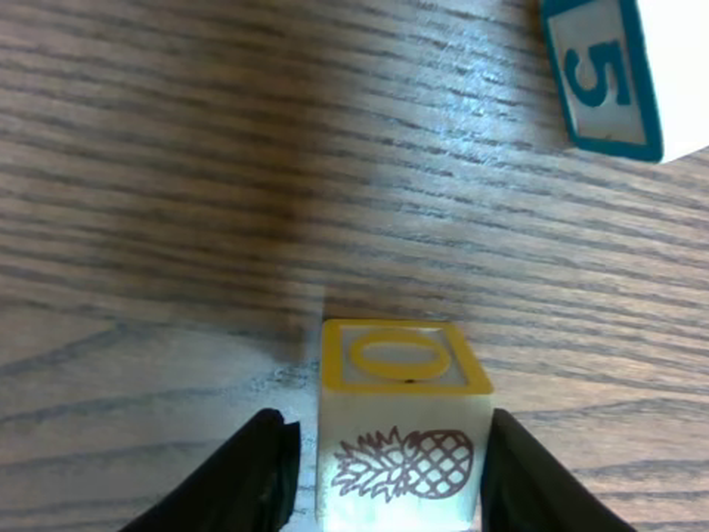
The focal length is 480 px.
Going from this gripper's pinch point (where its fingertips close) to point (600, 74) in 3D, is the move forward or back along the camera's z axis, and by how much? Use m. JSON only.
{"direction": "back", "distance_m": 0.019}

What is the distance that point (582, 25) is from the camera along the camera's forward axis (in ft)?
0.251

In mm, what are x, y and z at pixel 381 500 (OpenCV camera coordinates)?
(5, 41, 84)

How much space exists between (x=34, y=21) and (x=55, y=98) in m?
0.013

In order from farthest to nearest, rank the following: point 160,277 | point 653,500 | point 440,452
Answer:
1. point 653,500
2. point 160,277
3. point 440,452

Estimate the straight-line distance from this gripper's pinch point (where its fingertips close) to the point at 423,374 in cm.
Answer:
1.9

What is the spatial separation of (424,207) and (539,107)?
0.031 meters

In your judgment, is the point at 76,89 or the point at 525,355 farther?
the point at 525,355

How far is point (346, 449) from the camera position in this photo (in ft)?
0.270

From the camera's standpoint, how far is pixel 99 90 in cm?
9.3

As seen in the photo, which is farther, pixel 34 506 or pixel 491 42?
pixel 34 506

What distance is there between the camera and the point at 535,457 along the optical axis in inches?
2.82

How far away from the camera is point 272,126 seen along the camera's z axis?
0.095 metres

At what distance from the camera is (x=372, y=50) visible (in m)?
0.092

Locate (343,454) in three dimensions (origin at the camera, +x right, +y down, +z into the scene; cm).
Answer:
(-0.2, 3.2, 8.3)

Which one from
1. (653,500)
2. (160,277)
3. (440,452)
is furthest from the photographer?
(653,500)

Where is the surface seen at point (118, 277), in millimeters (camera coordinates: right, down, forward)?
(-50, 2, 104)

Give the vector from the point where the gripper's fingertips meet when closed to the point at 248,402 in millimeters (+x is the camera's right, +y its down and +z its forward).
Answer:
(-27, -2, 19)

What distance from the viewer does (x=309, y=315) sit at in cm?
10.8

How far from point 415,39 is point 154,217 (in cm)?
6.3

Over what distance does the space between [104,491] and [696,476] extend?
15.5 cm

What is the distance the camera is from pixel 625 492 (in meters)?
0.127

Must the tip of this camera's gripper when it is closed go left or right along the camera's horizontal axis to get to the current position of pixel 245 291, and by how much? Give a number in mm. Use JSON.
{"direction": "left", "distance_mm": 26}

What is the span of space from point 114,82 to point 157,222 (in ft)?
0.091

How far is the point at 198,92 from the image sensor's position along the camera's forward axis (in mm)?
93

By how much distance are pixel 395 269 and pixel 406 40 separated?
0.046 m

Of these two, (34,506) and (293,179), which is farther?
(34,506)
